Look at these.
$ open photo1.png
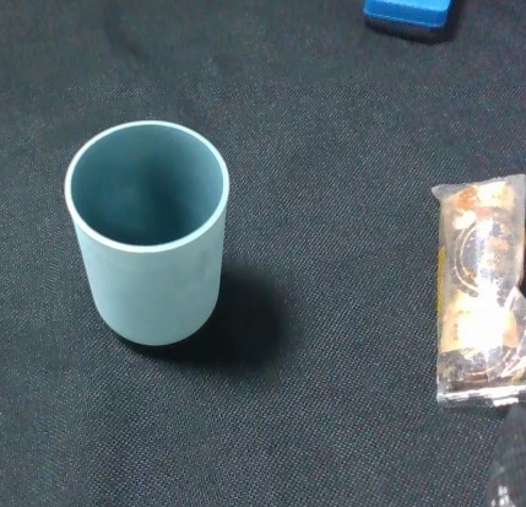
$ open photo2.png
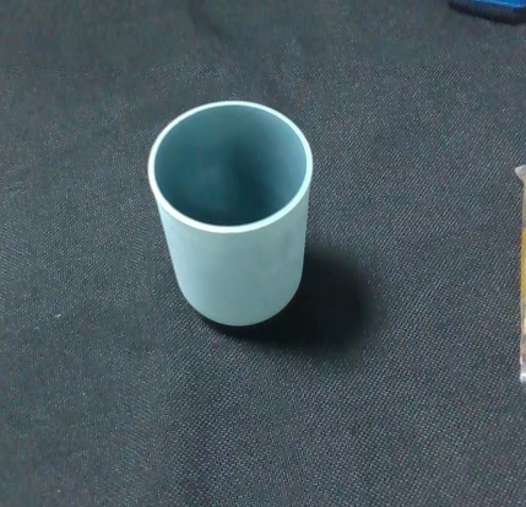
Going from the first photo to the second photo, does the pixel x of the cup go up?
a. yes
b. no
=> a.
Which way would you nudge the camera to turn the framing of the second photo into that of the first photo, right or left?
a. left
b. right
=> b.
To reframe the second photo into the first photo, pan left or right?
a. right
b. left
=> a.
